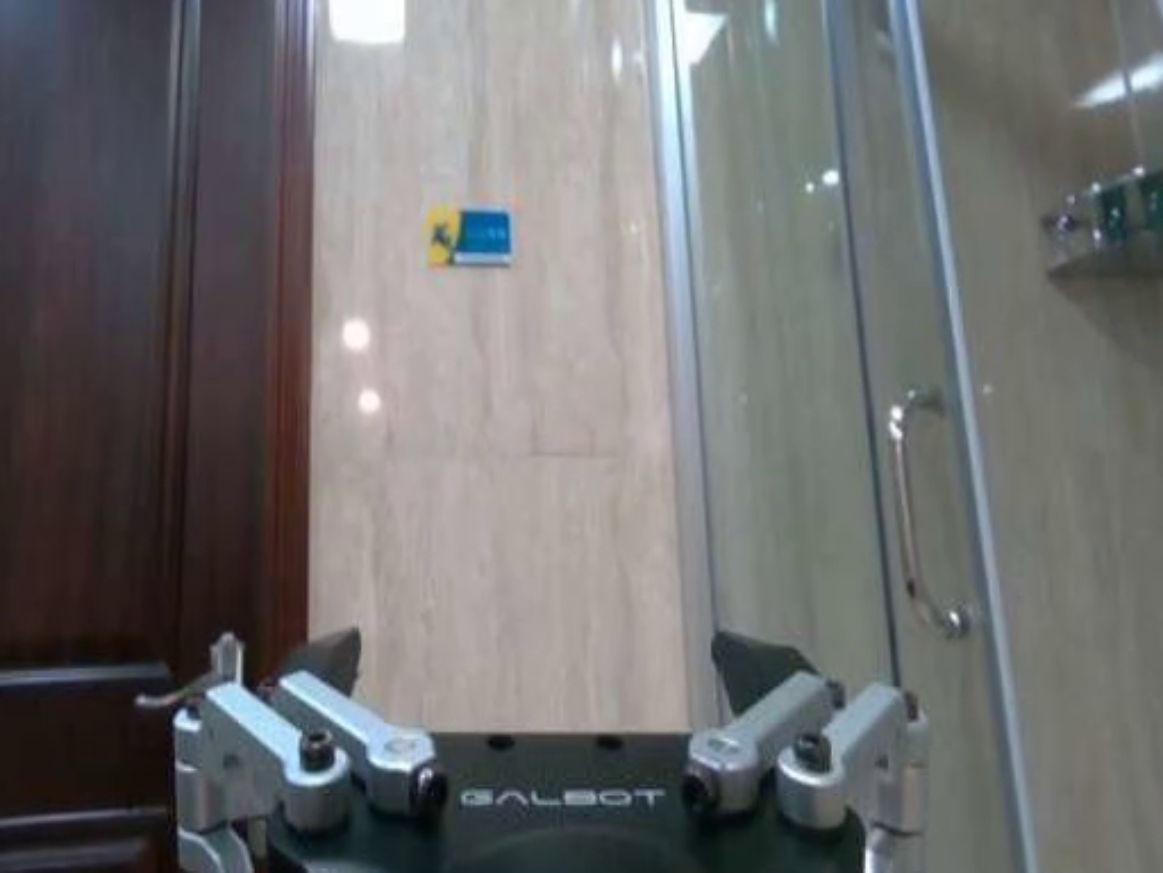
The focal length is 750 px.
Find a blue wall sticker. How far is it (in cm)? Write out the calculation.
Pixel: (471, 237)
Edges: (430, 237), (512, 237)
Size in the image = 512 - 430 = 82 px
True size ≈ 11.5 cm
Depth = focal length * true size / size in the image = 750 * 11.5 / 82 = 105.2 cm
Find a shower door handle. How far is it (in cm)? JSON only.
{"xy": [907, 512], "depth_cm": 61.7}
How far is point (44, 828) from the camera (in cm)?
93.0
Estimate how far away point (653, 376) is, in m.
1.053
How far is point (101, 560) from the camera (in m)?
0.991
